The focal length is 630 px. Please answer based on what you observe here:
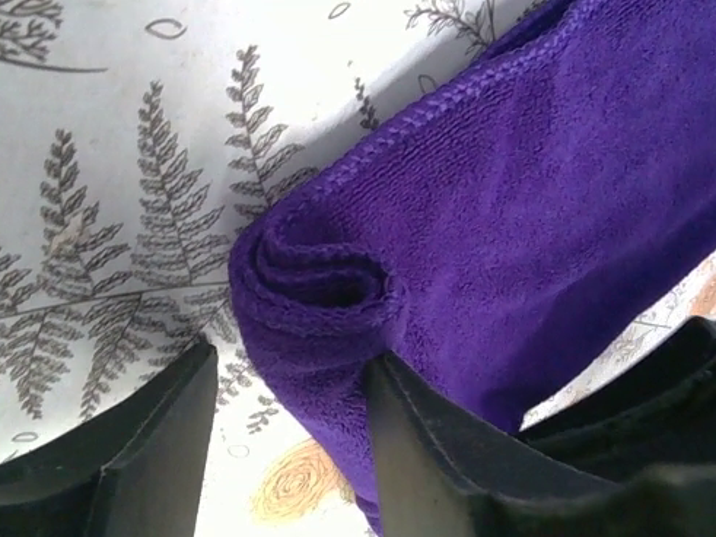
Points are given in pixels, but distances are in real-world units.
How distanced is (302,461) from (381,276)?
0.085 m

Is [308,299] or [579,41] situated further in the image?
[579,41]

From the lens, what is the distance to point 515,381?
229mm

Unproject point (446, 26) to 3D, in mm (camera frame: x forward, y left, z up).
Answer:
(144, -20, 54)

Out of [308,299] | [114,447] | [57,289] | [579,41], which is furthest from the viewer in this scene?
[579,41]

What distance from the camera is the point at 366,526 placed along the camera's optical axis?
25.0 centimetres

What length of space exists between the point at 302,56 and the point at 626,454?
0.163 m

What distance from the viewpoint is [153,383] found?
0.364 feet

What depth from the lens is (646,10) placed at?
17.9cm

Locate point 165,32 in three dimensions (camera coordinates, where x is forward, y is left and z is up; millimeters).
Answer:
(104, 33, 40)

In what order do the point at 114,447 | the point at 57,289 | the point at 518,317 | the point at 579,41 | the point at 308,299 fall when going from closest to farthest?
the point at 114,447, the point at 57,289, the point at 308,299, the point at 579,41, the point at 518,317

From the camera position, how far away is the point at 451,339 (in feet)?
0.640

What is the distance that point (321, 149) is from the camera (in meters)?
0.139

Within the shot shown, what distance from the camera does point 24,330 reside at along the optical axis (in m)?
0.114

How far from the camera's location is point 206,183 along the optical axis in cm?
12.4

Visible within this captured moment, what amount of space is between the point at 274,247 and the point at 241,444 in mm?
71

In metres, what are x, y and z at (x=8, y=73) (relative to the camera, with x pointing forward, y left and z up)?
(0.091, 0.053, 0.030)

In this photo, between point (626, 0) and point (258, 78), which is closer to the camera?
point (258, 78)

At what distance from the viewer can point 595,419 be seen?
22.2cm

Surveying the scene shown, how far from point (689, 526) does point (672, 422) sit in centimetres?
19.7

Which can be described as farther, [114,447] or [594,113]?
[594,113]

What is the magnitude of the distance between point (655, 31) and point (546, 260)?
72mm
